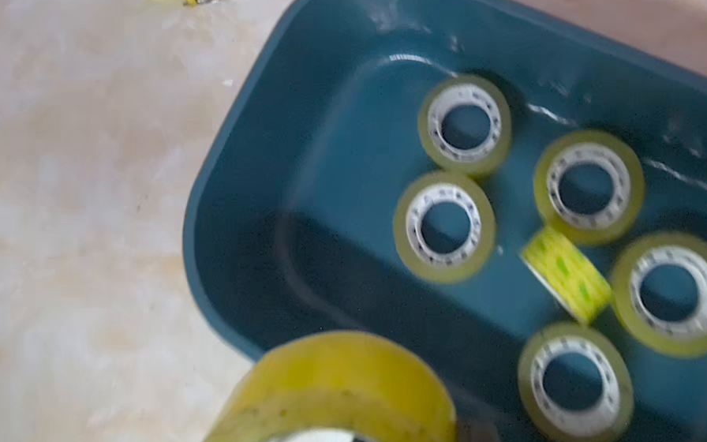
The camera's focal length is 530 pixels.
From the look of it, the point at 267,326 is 24 cm from the camera.
From the look of it, the point at 11,80 is 36 cm from the camera.
From the look of it, the point at 680,296 is 23 cm from the camera.
